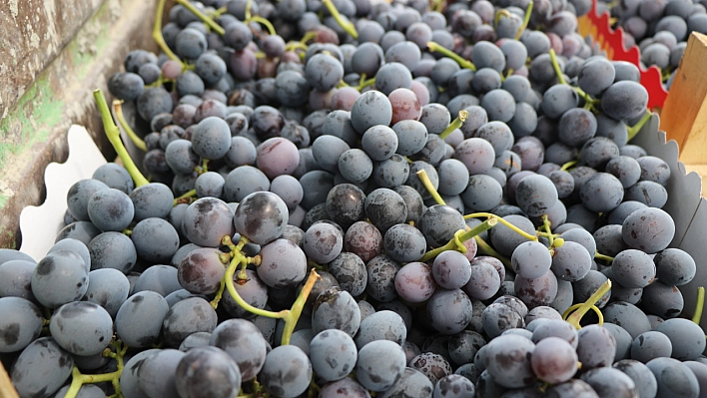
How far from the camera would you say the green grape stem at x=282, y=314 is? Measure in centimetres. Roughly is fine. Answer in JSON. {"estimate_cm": 22}
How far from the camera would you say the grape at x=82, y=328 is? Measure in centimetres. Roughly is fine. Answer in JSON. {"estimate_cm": 22}
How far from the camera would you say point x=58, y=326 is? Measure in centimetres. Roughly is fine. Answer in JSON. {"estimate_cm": 22}
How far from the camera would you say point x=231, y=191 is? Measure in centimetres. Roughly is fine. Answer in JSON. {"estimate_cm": 29}
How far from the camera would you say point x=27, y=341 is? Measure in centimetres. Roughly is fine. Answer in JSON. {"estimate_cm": 22}
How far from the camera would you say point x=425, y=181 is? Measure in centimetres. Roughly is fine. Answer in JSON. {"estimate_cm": 28}
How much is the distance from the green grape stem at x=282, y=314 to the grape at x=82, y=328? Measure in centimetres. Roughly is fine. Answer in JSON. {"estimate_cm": 6}
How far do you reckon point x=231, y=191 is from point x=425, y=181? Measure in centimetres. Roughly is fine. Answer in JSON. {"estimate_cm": 8}
